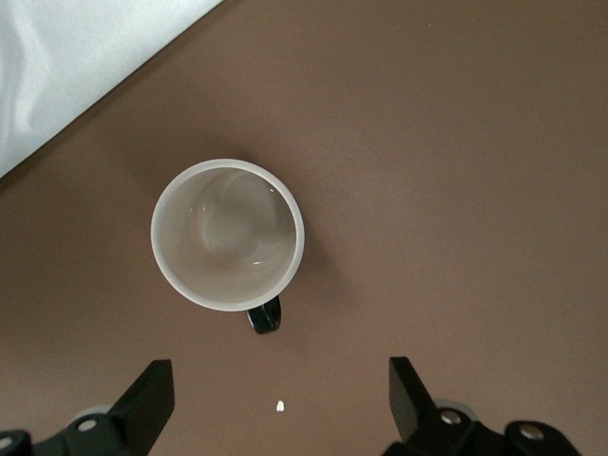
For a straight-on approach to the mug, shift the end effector 0.053 m left and 0.037 m up.
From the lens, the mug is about 0.314 m away.
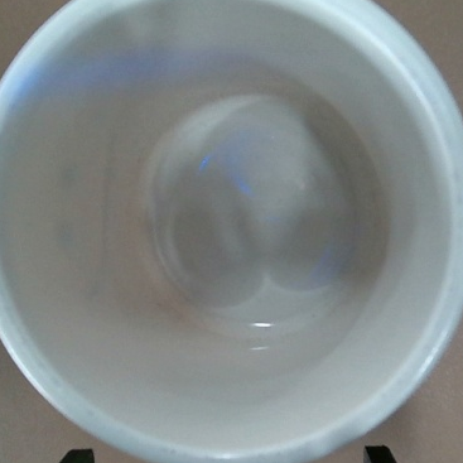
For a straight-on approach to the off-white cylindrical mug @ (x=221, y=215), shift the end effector 0.004 m left and 0.081 m up.
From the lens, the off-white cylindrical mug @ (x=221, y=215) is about 0.175 m away.
